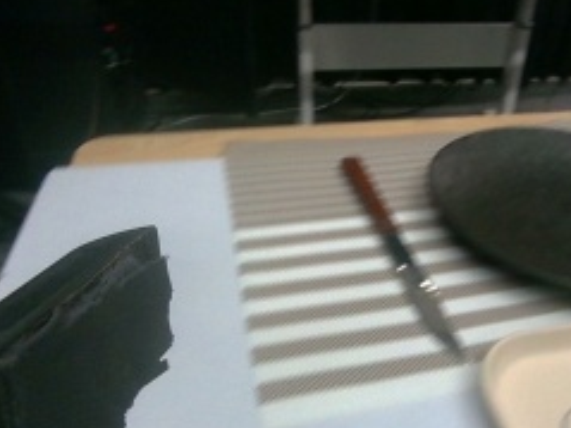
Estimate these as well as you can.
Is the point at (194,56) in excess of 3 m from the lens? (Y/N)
N
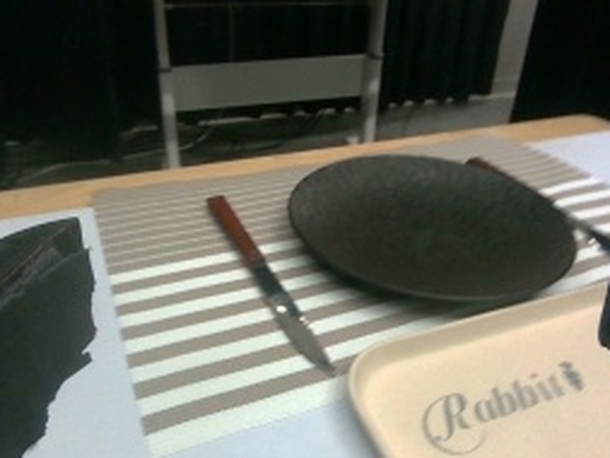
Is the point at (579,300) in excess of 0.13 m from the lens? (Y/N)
Y
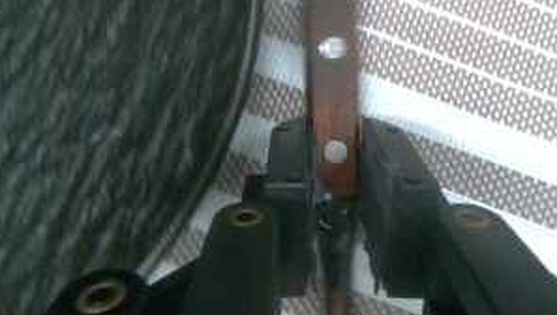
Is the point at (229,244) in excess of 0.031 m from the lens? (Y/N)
Y
